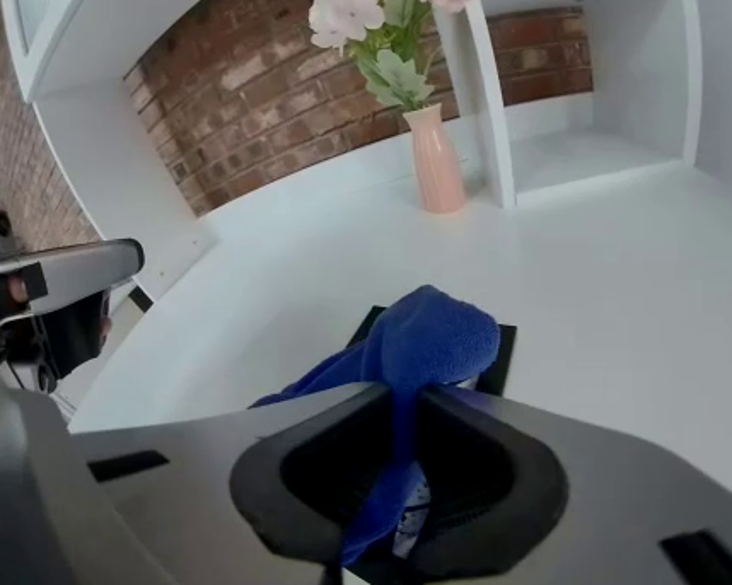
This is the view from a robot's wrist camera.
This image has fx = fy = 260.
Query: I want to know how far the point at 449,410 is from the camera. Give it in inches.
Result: 3.2 inches
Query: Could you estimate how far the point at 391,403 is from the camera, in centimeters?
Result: 10.2 centimeters
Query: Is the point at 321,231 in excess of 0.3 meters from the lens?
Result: Yes
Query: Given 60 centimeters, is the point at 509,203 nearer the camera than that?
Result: Yes
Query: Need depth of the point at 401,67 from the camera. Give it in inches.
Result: 6.4 inches
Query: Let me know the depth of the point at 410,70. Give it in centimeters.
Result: 16.8 centimeters
